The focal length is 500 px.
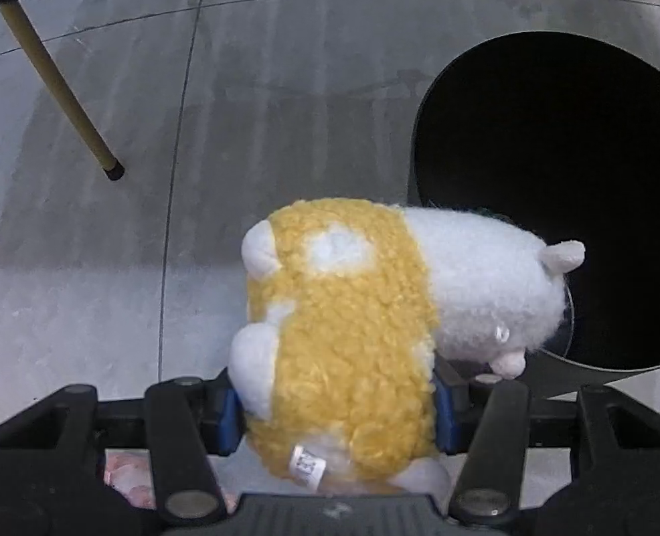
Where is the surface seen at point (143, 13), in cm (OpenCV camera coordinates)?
(-31.0, -41.4, 70.5)

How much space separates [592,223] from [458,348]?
0.330 metres

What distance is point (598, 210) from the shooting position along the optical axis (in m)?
0.400

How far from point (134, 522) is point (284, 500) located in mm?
21

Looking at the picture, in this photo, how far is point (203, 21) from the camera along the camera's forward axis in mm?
683

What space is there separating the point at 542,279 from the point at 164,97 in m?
0.607

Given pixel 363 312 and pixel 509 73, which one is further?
pixel 509 73

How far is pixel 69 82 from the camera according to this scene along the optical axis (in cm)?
66.2

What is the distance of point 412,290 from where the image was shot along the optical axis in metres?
0.140

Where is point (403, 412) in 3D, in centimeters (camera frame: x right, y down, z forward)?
(1.7, 3.4, 11.2)

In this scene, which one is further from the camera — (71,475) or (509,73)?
(509,73)

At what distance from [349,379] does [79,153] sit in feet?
2.078

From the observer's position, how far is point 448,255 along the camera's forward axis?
0.157 m

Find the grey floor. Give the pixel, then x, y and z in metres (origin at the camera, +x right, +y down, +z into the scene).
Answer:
[9, 165], at (-0.472, -0.142, 0.615)

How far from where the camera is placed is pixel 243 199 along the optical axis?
56.8 cm

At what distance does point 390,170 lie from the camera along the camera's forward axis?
1.868 ft

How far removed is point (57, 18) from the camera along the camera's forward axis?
2.392 feet

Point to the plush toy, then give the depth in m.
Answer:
(377,319), 0.126 m

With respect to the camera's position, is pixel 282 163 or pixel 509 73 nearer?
pixel 509 73
